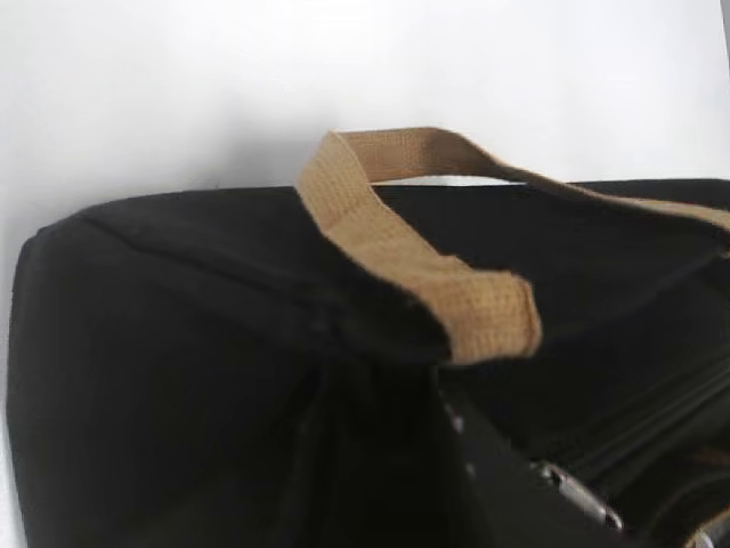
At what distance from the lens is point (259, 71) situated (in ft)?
0.92

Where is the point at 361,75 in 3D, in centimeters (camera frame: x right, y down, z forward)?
(-0.4, -10.2, 31.4)

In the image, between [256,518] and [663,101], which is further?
[663,101]

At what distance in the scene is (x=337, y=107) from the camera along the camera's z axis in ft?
1.00

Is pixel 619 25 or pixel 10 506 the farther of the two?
pixel 619 25

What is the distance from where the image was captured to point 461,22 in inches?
13.94

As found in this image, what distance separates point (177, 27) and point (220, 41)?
0.02 metres

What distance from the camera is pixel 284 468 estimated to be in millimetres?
79

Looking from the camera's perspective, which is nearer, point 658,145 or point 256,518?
point 256,518

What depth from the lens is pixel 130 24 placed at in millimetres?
250

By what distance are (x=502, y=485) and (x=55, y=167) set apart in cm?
22.5

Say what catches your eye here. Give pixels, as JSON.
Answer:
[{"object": "zipper", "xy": [639, 440]}]

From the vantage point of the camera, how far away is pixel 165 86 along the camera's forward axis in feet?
0.84

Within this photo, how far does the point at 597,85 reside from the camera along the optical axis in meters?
0.42

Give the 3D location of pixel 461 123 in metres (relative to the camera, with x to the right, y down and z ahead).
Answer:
(0.058, -0.084, 0.350)

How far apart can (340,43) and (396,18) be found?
4.4 centimetres

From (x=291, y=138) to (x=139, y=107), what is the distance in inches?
2.87

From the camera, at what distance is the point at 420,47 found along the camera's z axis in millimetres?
336
